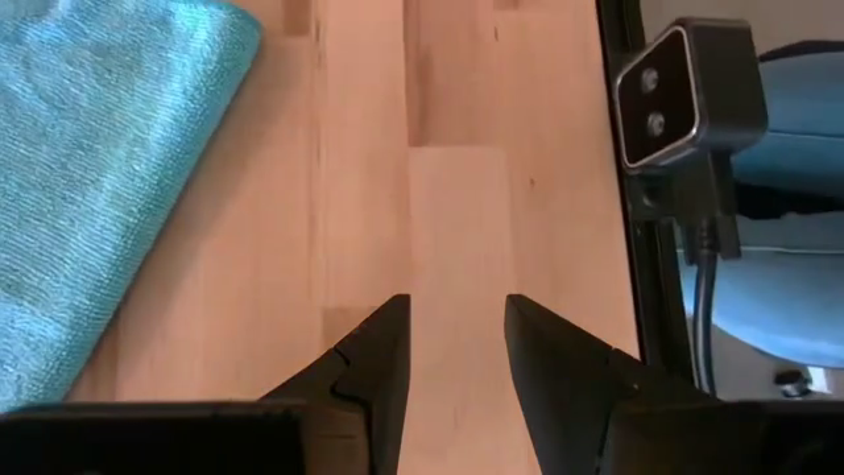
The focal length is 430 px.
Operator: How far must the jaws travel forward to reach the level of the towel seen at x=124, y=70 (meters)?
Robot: roughly 0.10 m
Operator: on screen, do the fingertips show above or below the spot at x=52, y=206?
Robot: below
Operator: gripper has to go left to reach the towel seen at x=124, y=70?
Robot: yep
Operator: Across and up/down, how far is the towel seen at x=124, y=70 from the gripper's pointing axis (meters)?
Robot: 0.14 m left / 0.06 m up
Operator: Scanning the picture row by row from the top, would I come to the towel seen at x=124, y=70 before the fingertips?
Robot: yep
